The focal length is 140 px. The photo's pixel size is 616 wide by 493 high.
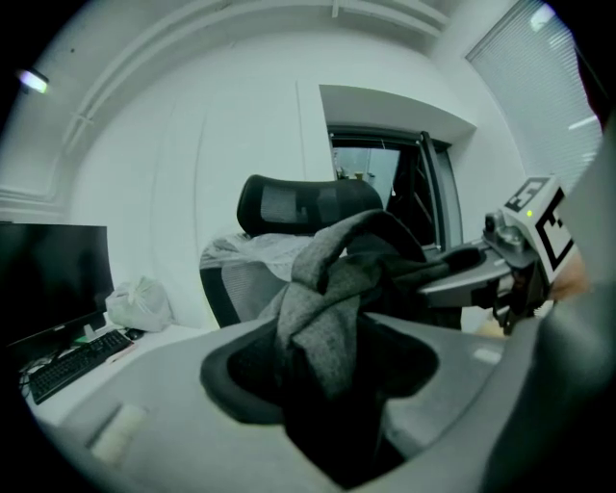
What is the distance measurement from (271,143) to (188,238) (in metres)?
0.52

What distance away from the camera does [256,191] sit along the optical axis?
28.4 centimetres

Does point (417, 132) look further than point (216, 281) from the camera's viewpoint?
Yes

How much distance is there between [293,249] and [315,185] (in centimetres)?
20.6

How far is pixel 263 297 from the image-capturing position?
0.28 m

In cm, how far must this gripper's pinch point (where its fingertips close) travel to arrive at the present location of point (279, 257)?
19.2

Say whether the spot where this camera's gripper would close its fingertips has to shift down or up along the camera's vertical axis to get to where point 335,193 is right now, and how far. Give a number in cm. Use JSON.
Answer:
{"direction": "up", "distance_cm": 19.6}

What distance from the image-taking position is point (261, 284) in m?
0.28

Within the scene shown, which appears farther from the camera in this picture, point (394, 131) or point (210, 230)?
point (394, 131)

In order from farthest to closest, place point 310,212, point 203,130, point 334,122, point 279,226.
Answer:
point 334,122, point 203,130, point 310,212, point 279,226

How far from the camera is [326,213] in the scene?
35.9 centimetres

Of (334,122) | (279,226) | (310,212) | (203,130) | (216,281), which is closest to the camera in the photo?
(216,281)

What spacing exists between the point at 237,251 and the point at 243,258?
0.02m

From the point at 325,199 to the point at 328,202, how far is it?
0.01m

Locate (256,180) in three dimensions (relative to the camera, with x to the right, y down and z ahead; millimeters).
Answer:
(-125, -142, 291)

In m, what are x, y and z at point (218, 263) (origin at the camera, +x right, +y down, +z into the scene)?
(-0.183, 0.035, 0.252)

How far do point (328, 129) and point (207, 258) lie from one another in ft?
3.07

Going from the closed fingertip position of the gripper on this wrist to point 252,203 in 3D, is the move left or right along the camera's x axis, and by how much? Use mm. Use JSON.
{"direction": "left", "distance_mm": 131}

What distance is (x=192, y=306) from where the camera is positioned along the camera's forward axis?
50.1 cm

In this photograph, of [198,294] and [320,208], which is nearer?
[320,208]

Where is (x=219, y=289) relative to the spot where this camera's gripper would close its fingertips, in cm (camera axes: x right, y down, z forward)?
(-19.0, 3.2, 13.8)

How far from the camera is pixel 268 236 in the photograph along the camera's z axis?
285mm

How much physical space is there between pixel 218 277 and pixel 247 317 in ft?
0.33

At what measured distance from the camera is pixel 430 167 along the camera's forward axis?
76.3 cm

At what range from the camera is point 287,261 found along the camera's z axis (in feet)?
0.94

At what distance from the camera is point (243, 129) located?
1.591ft

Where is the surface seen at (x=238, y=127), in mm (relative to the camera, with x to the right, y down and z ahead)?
(-325, -510, 484)
